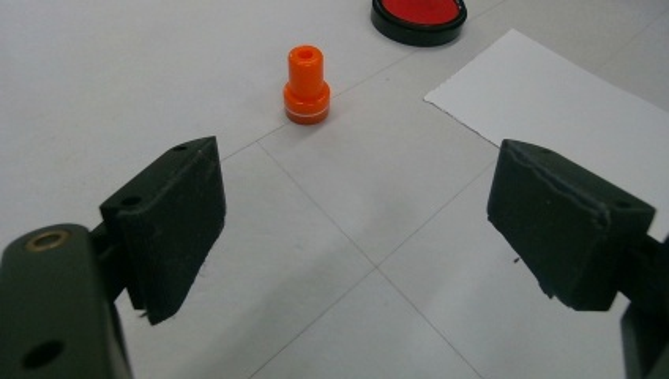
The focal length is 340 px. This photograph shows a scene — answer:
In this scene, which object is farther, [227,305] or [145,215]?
[227,305]

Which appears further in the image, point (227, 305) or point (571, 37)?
point (571, 37)

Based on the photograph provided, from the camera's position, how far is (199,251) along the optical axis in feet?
0.282

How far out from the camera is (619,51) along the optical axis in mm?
247

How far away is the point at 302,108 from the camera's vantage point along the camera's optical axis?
184 millimetres

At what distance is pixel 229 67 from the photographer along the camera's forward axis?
216 mm

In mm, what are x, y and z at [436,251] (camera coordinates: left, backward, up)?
(-46, -154, -28)

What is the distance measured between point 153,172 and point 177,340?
0.259ft

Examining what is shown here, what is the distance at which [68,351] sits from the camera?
0.044 m

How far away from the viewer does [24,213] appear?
0.500ft

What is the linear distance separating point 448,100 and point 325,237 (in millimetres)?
119

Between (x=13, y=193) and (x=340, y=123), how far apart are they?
16.1 centimetres

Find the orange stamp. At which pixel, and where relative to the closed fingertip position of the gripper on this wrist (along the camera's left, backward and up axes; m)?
[306, 86], offset (0.019, -0.068, 0.049)

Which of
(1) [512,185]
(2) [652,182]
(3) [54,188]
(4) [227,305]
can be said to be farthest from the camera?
(2) [652,182]

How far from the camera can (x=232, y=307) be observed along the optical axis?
0.135 metres

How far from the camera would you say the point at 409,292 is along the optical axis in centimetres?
14.2

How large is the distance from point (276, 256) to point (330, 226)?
28mm

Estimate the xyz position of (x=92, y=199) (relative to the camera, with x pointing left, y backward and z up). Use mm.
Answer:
(113, -158, -5)
